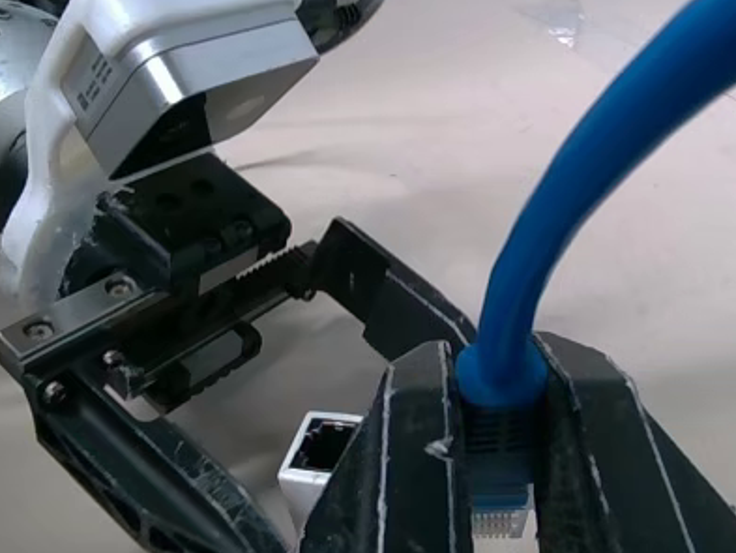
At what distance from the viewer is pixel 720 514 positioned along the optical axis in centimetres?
6.2

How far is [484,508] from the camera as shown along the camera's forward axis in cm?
9.0

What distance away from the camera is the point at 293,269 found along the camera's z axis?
7.99 inches

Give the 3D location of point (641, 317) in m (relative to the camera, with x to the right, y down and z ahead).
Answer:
(0.085, 0.013, 0.223)

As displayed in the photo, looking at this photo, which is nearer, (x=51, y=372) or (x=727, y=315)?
(x=51, y=372)

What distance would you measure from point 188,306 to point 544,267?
13.0 centimetres

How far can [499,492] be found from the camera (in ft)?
0.29

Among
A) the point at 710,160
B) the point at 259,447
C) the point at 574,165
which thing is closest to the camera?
the point at 574,165

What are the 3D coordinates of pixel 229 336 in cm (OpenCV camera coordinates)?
(-3.5, 1.5, 19.3)

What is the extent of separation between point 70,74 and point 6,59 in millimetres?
71

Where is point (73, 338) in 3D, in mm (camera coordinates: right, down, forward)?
(-60, 13, 154)

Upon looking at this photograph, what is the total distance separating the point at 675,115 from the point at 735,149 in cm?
29.0

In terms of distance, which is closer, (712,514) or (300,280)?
(712,514)

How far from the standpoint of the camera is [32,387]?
14.9cm

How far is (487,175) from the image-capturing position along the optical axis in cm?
31.4

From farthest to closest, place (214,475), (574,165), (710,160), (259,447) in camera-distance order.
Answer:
(710,160)
(259,447)
(214,475)
(574,165)

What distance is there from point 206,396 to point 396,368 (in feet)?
0.48

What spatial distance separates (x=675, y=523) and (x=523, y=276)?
25 mm

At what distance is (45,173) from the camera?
0.532 feet

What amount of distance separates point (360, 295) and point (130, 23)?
0.10 m

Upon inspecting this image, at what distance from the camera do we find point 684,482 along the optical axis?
6.5 cm

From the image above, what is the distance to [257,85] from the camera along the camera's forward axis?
0.479 ft

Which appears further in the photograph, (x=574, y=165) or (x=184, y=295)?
(x=184, y=295)
